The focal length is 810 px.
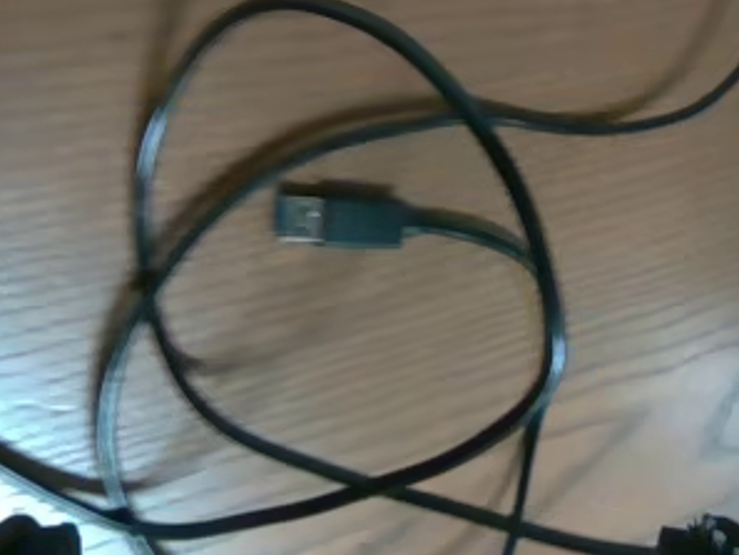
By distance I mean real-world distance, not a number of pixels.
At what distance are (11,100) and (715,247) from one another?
0.896ft

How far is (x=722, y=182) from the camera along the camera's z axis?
1.079 ft

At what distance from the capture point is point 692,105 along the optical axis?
0.308m

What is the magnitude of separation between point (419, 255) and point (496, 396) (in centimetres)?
6.5

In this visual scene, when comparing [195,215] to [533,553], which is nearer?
[195,215]

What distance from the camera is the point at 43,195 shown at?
193 mm

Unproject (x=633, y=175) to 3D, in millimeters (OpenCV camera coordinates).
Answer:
(98, -38, 300)

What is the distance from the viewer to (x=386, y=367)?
25.8 cm

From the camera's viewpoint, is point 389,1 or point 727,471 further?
point 727,471

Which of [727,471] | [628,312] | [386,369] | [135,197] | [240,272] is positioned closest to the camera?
[135,197]

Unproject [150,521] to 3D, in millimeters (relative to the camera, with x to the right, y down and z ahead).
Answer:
(-61, 68, 226)

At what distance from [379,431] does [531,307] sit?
71 millimetres

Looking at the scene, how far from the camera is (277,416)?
0.241 m

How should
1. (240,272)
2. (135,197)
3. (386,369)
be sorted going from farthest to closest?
(386,369) → (240,272) → (135,197)

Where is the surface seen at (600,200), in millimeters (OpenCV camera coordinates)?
(84, -28, 293)

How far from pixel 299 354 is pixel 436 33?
10.4 cm

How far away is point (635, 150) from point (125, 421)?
20.2 centimetres

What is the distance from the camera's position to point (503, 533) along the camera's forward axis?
1.001ft

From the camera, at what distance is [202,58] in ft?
0.673

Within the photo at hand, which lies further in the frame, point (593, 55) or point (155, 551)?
point (593, 55)

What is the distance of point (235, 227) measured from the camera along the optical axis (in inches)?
8.69

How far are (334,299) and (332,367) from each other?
0.069 feet

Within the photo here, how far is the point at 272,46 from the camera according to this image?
21.5cm
